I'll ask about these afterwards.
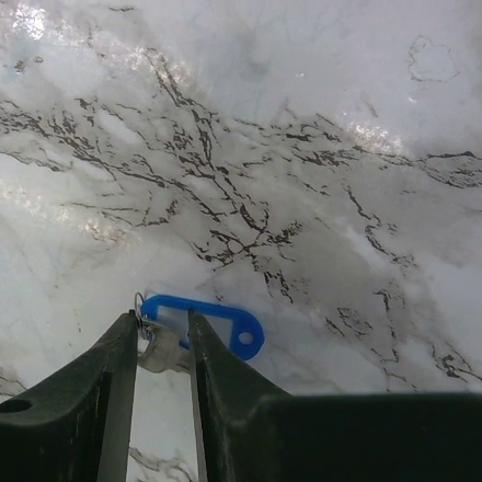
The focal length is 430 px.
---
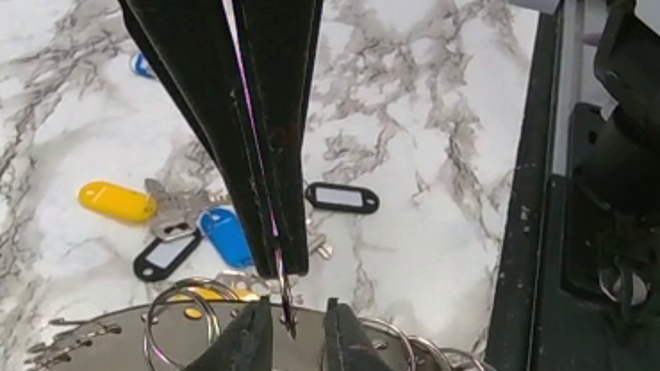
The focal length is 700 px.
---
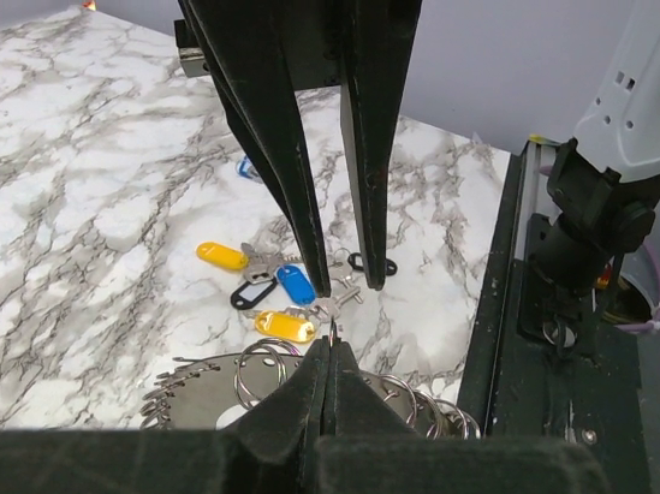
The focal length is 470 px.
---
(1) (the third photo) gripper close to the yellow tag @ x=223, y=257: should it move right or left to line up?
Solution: left
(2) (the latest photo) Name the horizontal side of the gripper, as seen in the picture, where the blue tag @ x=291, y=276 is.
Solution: left
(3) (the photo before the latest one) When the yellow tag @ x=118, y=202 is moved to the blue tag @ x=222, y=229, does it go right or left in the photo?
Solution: right
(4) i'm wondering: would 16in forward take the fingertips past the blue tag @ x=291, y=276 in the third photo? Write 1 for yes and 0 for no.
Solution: 1
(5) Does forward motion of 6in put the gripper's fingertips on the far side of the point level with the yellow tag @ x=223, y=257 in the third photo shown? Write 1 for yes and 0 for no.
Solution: 0
